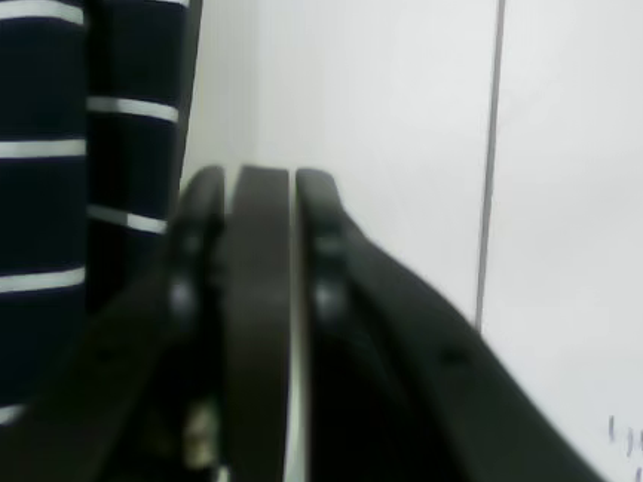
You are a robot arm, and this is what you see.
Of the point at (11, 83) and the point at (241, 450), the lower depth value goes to the point at (241, 450).
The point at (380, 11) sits 19.5 centimeters from the camera.
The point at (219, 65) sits 20.1 centimeters from the camera.
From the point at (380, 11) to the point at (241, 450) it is 13.1 centimeters.
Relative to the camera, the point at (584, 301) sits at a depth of 18.5 centimeters.
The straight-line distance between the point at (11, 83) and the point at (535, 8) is 11.7 centimeters.
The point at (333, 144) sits 19.5 centimeters from the camera.
